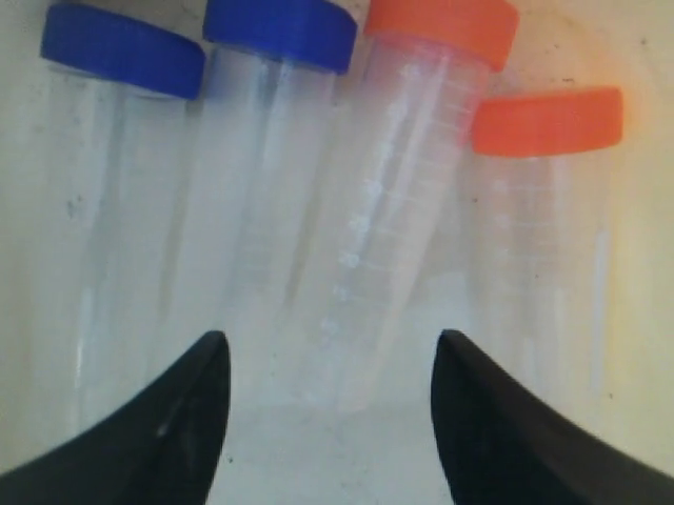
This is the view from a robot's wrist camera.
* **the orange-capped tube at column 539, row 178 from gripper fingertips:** 7.4 centimeters
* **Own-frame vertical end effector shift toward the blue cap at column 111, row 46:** Up
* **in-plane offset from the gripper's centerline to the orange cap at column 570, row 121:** Right: 5.4 centimeters and up: 5.4 centimeters
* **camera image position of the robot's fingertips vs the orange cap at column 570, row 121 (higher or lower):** Lower
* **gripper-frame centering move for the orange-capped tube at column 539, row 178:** Right: 5.5 centimeters and up: 3.7 centimeters
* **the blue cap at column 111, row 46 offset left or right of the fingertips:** Left: 4.6 centimeters
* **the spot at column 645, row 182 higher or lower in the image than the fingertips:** Higher
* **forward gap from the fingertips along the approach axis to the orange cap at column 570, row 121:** 1.7 centimeters
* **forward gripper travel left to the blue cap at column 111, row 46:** 1.6 centimeters
